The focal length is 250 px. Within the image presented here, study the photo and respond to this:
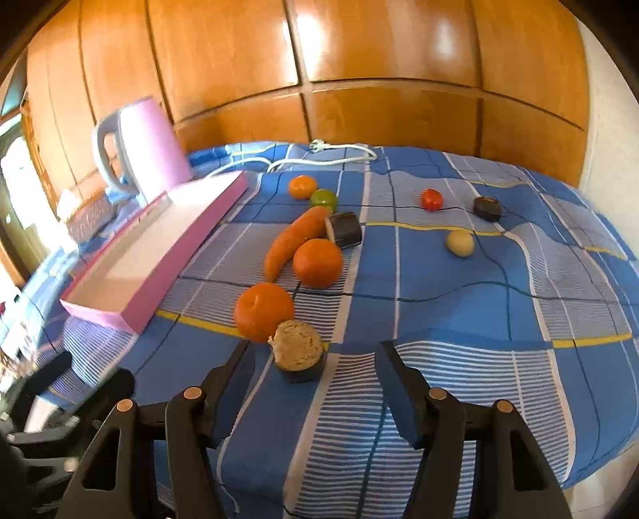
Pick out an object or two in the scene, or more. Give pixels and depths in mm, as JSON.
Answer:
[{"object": "blue checked tablecloth", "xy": [459, 319], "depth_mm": 147}, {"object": "carrot", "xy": [294, 240], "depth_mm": 222}]

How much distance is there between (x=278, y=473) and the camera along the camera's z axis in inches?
3.64

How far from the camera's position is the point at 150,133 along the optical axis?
33.7 cm

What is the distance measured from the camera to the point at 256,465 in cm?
9.7

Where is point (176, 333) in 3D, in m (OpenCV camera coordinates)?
(-0.112, 0.046, 0.175)

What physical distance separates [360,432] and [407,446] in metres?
0.026

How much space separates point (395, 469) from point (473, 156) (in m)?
0.606

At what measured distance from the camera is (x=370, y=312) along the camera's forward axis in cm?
17.1

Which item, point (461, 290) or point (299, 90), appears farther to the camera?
point (299, 90)

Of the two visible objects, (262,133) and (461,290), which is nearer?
(461,290)

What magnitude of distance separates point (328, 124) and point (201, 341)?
509mm

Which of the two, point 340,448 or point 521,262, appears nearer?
point 340,448

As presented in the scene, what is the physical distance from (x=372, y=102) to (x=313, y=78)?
13.7 centimetres

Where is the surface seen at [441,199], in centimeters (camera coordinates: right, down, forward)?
(15.5, -9.5, 25.8)

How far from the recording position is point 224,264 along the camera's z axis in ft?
0.777

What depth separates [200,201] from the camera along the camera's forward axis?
1.223 feet

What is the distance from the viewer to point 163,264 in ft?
0.668

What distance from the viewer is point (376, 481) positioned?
86mm
